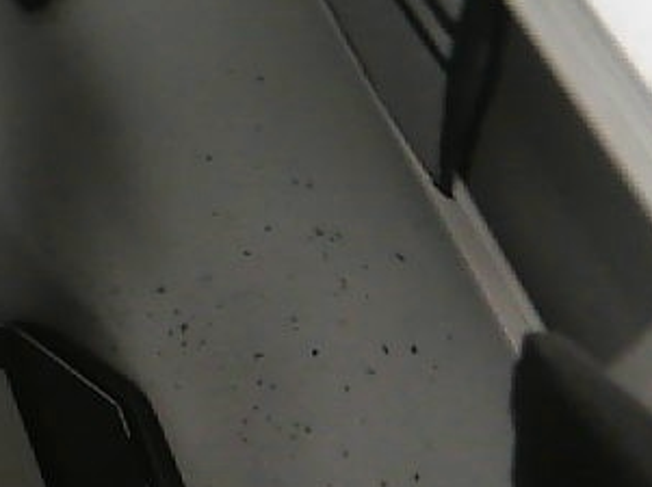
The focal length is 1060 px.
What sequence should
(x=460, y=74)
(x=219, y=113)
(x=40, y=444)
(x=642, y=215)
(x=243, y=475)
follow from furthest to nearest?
(x=219, y=113) > (x=243, y=475) > (x=40, y=444) > (x=460, y=74) > (x=642, y=215)

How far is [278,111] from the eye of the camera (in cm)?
121.0

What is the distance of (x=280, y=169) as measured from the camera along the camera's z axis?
3.905ft

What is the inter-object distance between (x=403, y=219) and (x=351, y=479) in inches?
10.85

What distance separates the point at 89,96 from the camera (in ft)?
4.033

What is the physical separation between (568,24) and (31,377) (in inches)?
31.13

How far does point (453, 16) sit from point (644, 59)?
0.729 ft

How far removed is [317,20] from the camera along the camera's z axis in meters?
1.233

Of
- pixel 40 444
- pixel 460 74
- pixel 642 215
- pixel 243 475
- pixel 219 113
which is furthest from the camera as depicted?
pixel 219 113

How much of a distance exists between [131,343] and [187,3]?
41.6 centimetres

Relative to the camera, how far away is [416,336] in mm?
1127

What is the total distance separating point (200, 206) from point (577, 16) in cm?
90.3

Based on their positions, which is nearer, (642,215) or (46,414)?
(642,215)

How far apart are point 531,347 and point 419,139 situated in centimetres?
56.9

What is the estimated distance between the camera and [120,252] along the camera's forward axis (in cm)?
117.0

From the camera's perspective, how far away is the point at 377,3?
2.031 ft

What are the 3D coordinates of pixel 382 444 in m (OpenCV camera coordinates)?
(0.054, 0.198, 1.095)

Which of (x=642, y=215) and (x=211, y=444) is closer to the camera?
(x=642, y=215)

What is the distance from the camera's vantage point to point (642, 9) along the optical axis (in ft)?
0.960

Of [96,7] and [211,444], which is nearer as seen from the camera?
[211,444]

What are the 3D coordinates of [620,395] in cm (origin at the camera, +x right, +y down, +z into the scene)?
(2.8, 1.4, 10.8)

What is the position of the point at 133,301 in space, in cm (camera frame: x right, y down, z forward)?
(-20.9, 6.4, 115.2)

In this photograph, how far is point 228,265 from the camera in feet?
3.805
